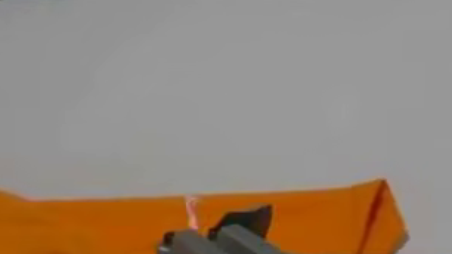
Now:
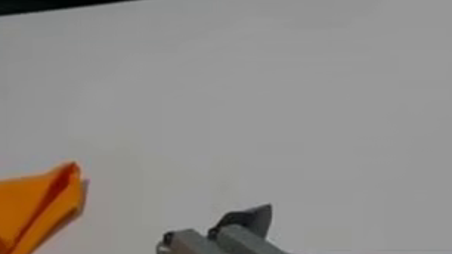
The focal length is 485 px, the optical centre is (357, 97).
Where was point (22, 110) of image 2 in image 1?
[75, 92]
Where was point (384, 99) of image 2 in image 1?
[403, 106]
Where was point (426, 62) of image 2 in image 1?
[446, 69]
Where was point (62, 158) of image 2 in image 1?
[110, 144]
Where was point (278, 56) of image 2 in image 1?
[307, 53]
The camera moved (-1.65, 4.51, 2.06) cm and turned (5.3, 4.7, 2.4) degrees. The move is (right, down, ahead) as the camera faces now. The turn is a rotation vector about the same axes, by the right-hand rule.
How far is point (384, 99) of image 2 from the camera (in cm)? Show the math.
In image 1: (403, 106)
Lens distortion: small
Corrected for the turn = (403, 106) rotated by (-5.3, -4.7, -2.4) degrees = (364, 150)
Shift in y = 150 - 99 = 51 px
Pixels from centre = 150 - 97 = 53 px
Depth = (focal length * move down - pixels from centre * move ahead) / shift = (485 * 4.51 - 53 * 2.06) / 51 = (2187.35 - 109.18) / 51 = 2078.17 / 51 = 40.7 cm
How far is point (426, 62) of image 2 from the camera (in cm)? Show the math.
In image 1: (446, 69)
Lens distortion: small
Corrected for the turn = (446, 69) rotated by (-5.3, -4.7, -2.4) degrees = (405, 111)
Shift in y = 111 - 62 = 49 px
Pixels from centre = 111 - 97 = 14 px
Depth = (focal length * move down - pixels from centre * move ahead) / shift = (485 * 4.51 - 14 * 2.06) / 49 = (2187.35 - 28.84) / 49 = 2158.51 / 49 = 44.1 cm
